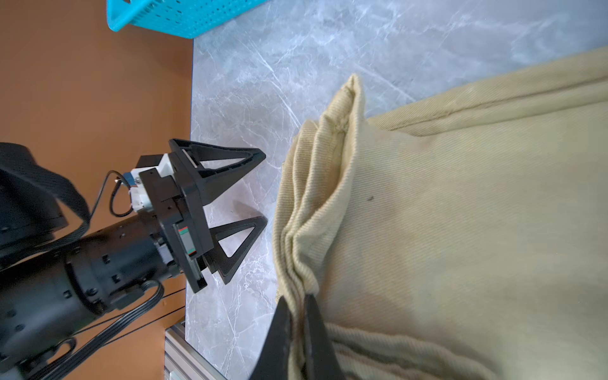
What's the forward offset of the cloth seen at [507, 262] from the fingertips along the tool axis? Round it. About 3cm along the axis.
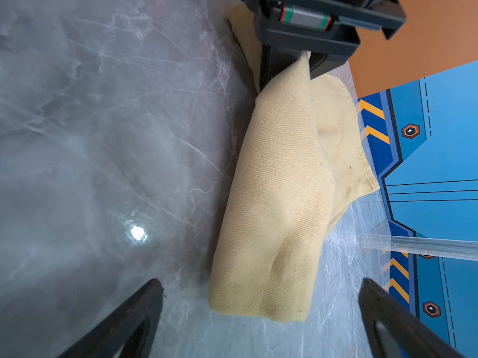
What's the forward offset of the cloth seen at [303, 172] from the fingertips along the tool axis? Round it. About 7cm along the axis.
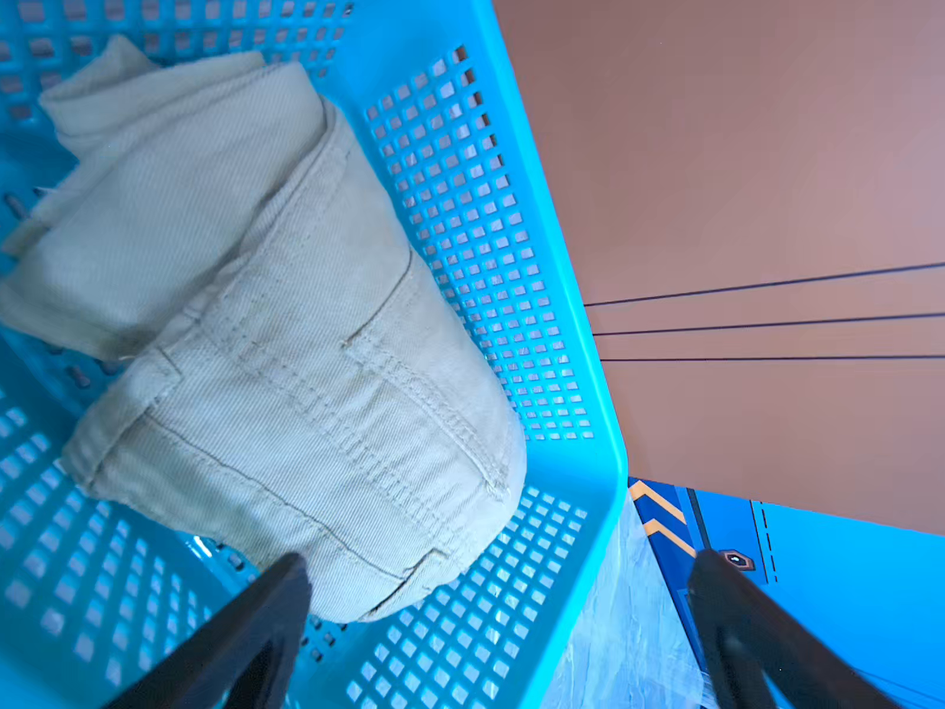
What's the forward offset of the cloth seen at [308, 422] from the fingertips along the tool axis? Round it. About 7cm along the axis.
